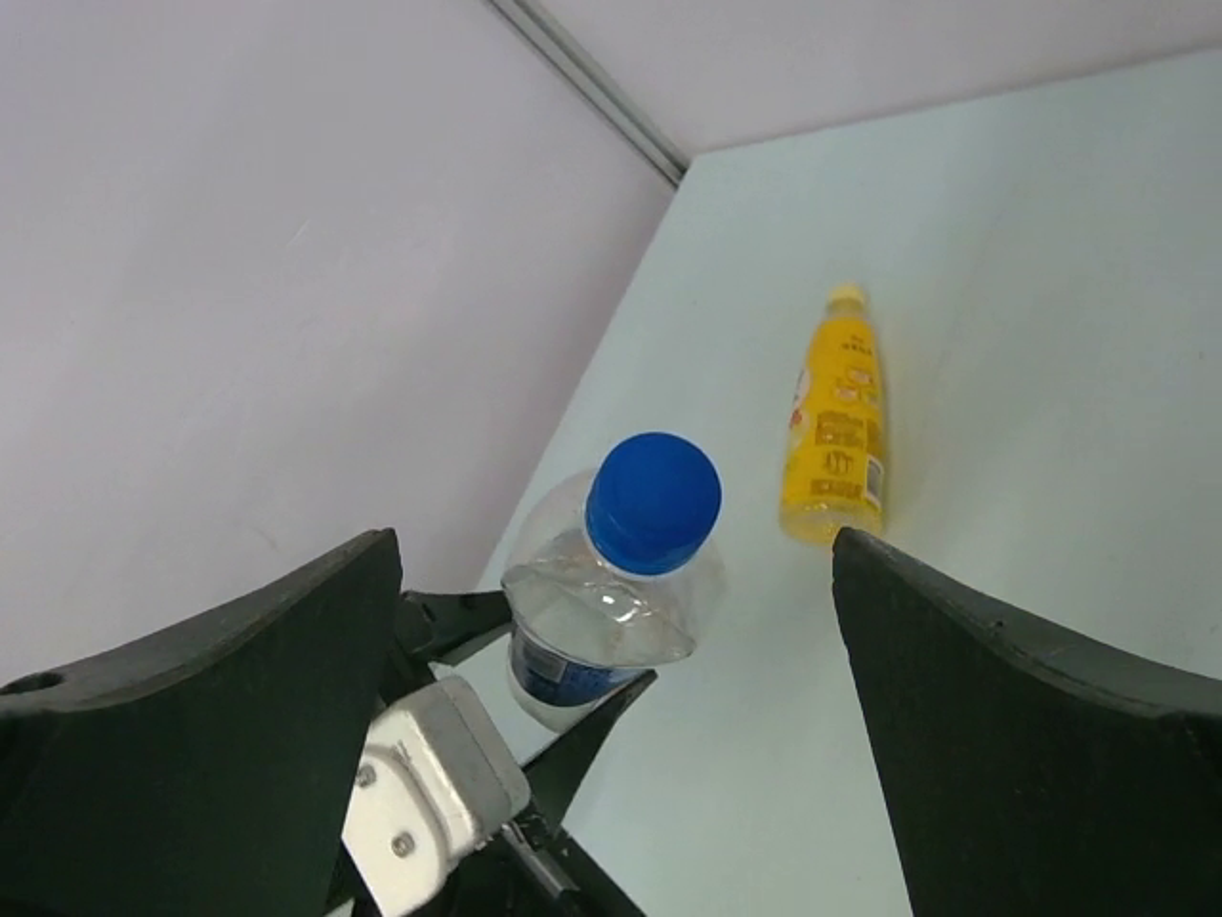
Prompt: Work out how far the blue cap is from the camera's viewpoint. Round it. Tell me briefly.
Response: I'd estimate 0.17 metres.

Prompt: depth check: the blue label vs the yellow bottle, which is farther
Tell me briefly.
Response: The yellow bottle is further away.

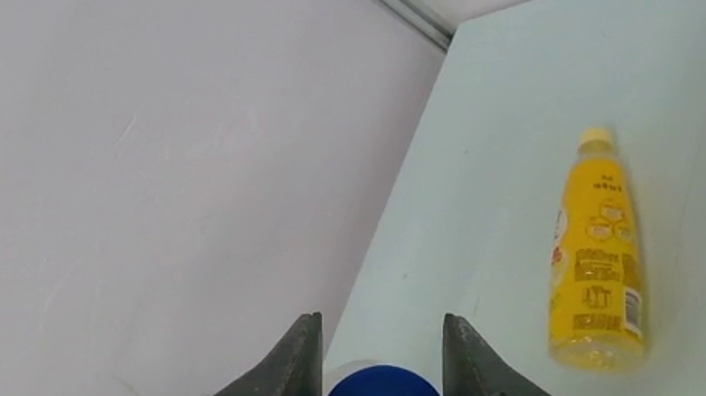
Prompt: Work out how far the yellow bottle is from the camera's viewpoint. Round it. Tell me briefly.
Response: I'd estimate 0.44 metres.

